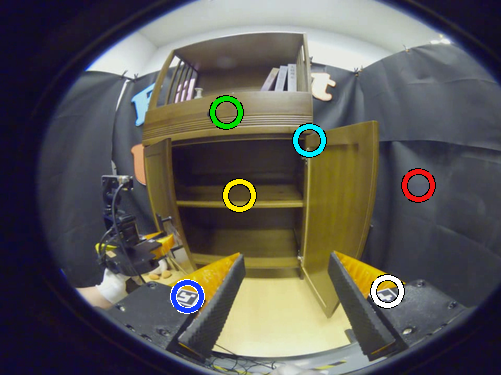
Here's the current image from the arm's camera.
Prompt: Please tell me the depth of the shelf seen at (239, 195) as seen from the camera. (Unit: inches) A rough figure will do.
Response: 24 inches

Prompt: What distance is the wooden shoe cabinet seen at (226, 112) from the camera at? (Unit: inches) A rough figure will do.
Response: 17 inches

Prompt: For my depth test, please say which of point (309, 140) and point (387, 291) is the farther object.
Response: Point (309, 140)

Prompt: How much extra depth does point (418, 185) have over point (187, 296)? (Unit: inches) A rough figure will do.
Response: 17 inches

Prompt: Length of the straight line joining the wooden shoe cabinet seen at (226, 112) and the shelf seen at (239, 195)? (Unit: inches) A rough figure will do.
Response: 13 inches

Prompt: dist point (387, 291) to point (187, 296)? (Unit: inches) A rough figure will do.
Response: 4 inches

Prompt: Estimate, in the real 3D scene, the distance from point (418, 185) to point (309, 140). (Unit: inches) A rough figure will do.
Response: 26 inches

